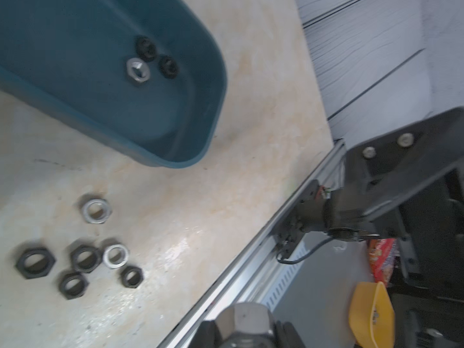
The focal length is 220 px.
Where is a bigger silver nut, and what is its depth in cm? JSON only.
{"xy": [246, 324], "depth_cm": 8.1}
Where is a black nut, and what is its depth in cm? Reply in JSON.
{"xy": [38, 270], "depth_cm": 19.0}
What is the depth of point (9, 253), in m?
0.182
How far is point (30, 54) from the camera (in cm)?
19.3
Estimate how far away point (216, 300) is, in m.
0.324
